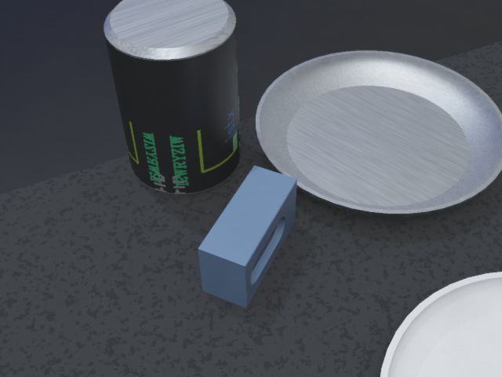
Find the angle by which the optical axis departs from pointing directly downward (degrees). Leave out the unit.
44
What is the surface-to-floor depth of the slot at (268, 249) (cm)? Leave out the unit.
0.5
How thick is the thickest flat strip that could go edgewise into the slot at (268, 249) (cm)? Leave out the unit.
1.9
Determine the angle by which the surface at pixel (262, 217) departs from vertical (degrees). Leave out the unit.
90
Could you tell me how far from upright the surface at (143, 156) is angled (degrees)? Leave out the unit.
0
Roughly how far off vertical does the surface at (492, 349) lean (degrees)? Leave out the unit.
90
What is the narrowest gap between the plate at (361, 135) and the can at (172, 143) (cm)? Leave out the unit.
1.1
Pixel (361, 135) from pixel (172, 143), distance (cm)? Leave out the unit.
14.3
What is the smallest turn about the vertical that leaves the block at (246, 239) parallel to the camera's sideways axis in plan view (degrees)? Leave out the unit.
65
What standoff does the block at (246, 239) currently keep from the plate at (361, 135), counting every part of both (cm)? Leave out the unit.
1.1
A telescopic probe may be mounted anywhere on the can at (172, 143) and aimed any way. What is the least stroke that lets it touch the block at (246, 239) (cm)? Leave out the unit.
2.8
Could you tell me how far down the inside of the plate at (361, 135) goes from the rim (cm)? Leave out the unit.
1.7
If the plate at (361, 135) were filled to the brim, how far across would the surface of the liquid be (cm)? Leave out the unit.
16.2
